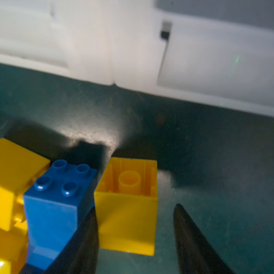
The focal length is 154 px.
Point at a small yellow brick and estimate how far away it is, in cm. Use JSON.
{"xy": [127, 213], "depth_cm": 7.7}
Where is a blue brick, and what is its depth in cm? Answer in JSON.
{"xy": [55, 203], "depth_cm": 8.2}
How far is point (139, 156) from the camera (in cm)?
10.4
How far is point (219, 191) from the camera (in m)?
0.105
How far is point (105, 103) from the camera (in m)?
0.095
